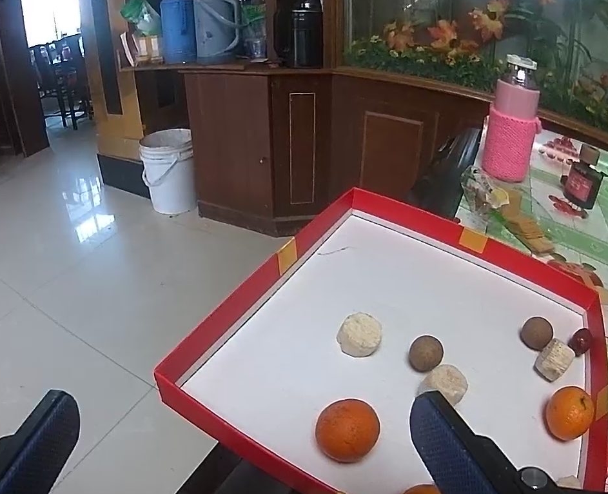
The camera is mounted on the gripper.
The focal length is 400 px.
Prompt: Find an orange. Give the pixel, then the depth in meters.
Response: <347, 431>, 0.2 metres

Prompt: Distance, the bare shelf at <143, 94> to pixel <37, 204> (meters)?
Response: no bare shelf visible

